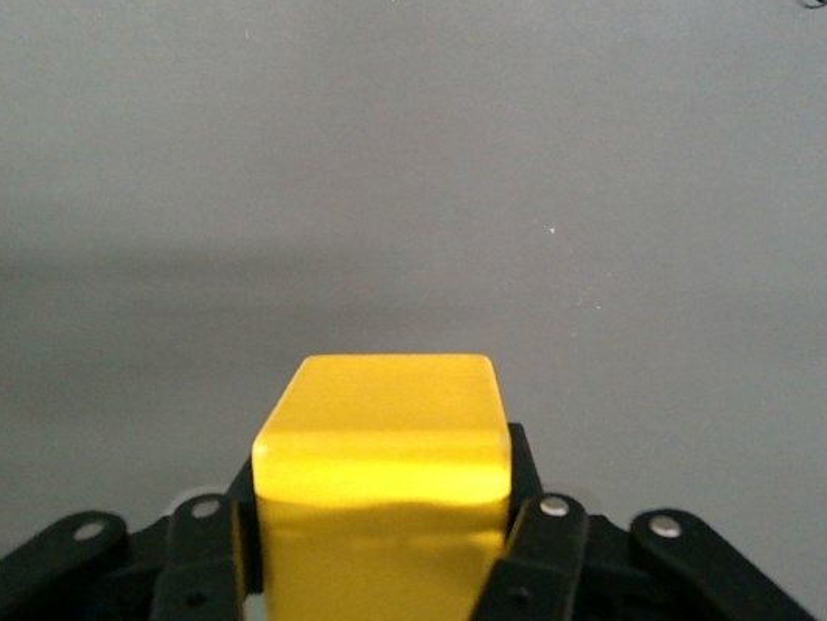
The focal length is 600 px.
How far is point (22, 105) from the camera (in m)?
0.503
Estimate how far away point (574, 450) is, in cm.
59.2
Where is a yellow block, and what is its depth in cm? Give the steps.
Position in the image: (381, 453)
Edges: (255, 487), (509, 487)
Size in the image = 509 − 255 = 254 px
Physical size ≈ 4.6 cm
Depth = focal length × physical size ÷ size in the image = 600 × 4.6 ÷ 254 = 10.9 cm
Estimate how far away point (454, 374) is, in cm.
13.9
